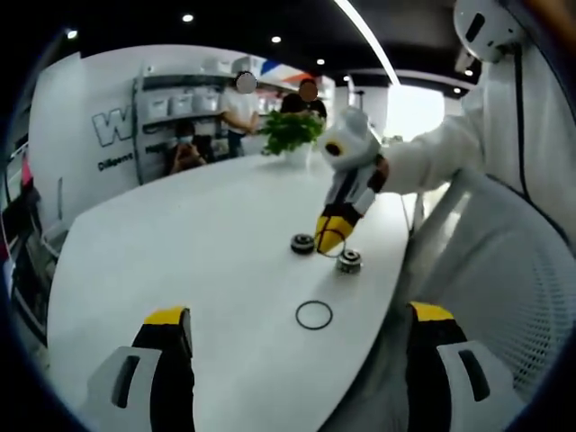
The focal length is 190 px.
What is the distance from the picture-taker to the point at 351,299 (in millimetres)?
232

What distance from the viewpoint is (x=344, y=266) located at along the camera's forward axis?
0.900 feet

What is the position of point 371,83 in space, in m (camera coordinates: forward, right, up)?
(3.889, 2.090, 3.722)

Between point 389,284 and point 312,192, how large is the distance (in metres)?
0.412

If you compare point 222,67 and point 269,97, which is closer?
point 222,67

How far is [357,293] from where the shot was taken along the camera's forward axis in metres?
0.239

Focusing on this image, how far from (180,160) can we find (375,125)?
15.459 ft

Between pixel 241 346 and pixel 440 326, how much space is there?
0.619 feet

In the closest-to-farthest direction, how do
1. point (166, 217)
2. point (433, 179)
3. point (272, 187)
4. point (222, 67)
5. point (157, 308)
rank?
point (157, 308)
point (433, 179)
point (166, 217)
point (272, 187)
point (222, 67)

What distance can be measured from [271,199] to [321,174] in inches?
14.22

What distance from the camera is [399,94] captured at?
3605mm

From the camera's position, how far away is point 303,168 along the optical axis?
926mm

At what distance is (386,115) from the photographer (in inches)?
159.48

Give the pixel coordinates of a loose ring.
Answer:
(330,315)

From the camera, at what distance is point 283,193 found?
23.42 inches

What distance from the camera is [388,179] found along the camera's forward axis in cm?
27.1

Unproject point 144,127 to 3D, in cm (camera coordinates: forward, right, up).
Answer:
(152.8, -176.2, 109.6)

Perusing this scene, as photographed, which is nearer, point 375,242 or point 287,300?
point 287,300
